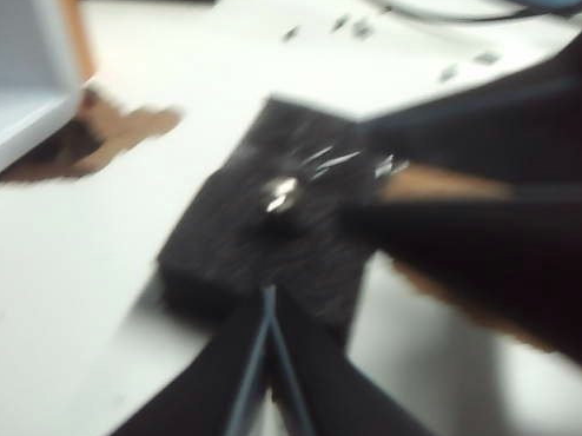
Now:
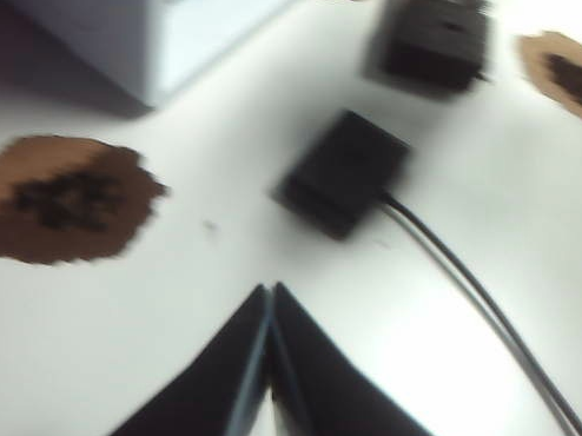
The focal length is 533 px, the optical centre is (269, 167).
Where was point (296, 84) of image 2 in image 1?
out of view
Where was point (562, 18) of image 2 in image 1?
hidden
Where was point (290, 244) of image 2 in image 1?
out of view
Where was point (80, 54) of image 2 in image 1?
out of view
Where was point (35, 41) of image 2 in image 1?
out of view
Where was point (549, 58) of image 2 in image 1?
hidden
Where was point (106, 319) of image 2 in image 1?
out of view
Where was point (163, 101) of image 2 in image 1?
out of view
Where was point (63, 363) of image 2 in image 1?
out of view
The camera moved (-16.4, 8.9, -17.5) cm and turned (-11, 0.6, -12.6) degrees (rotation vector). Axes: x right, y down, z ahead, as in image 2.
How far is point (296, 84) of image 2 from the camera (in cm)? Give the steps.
Same point in image 1: out of view, so can't triangulate
Estimated depth ≈ 35.7 cm
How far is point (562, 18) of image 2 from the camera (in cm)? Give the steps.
Same point in image 1: hidden, so can't triangulate
Estimated depth ≈ 43.3 cm
